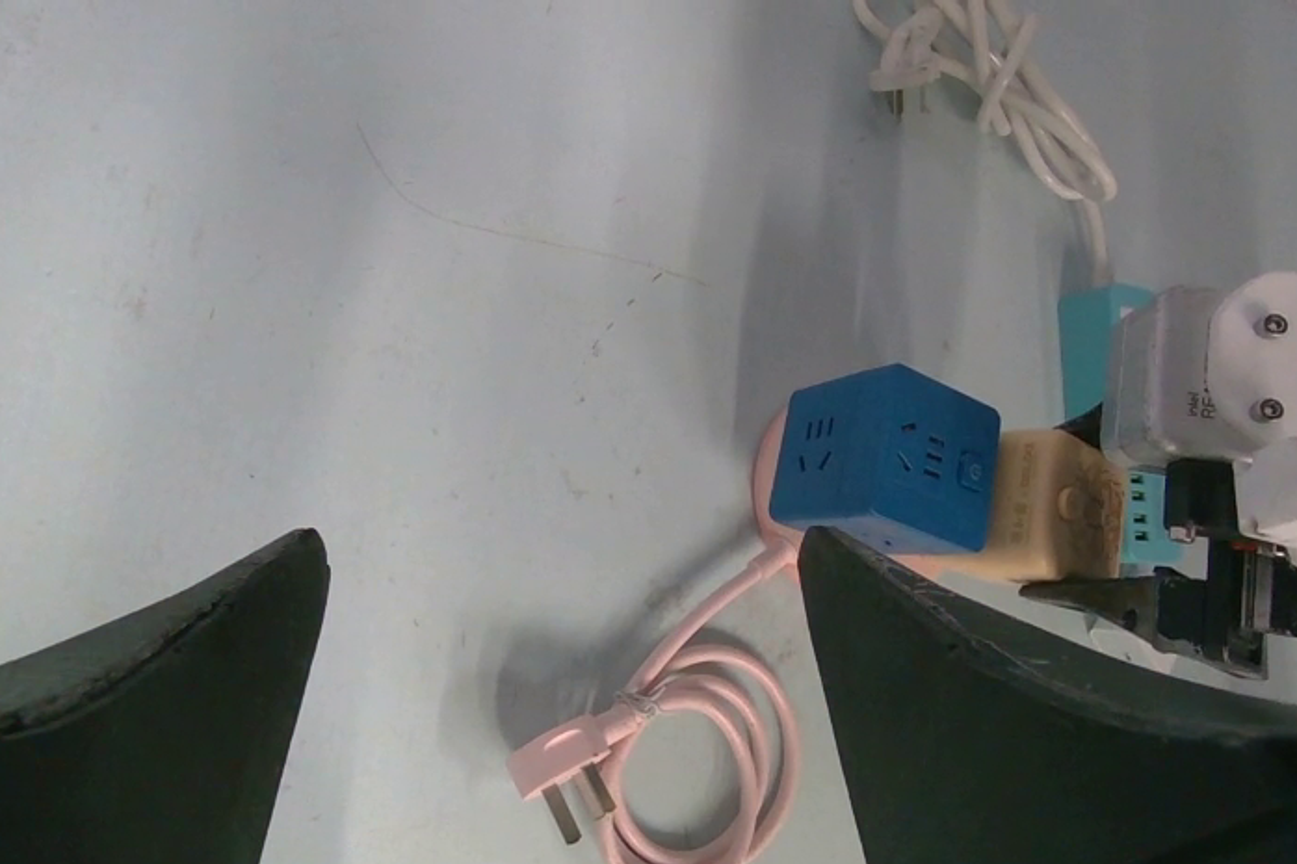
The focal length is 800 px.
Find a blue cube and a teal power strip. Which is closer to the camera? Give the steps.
Blue cube: pixel (885, 474), depth ≈ 28.2 cm
Teal power strip: pixel (1093, 311), depth ≈ 45.5 cm
Compare the depths: 28.2 < 45.5
Closer: blue cube
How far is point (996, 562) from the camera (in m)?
0.309
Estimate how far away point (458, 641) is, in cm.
30.1
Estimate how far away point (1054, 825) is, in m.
0.070
